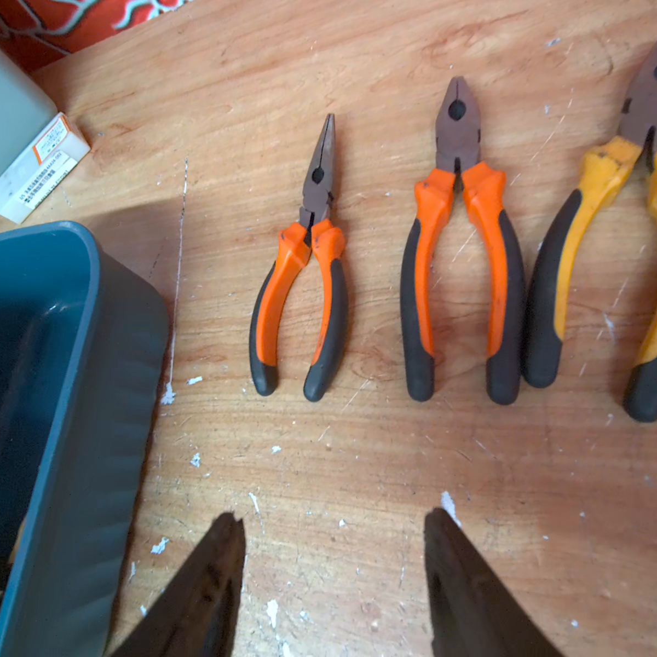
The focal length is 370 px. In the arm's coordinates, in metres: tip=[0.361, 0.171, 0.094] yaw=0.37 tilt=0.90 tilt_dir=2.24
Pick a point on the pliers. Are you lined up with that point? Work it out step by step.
Pliers: at (654, 121)
Going straight down, the gripper lands at: (396, 510)
Offset right in the image ≈ 0.128 m
Offset up in the image ≈ 0.151 m
Image right, in the arm's axes = (cos(yaw), sin(yaw)) = (cos(0.37), sin(0.37)) = (0.932, 0.362)
Image up, in the arm's axes = (-sin(yaw), cos(yaw)) = (-0.362, 0.932)
Move = offset right × image right + offset up × image up = 0.128 × (0.932, 0.362) + 0.151 × (-0.362, 0.932) = (0.065, 0.187) m
New position = tip + move = (0.361, 0.171) + (0.065, 0.187) = (0.426, 0.358) m
Length of the move = √(0.065² + 0.187²) = 0.198 m
Lined up (within 0.02 m)? 0.198 ≥ 0.02, so no
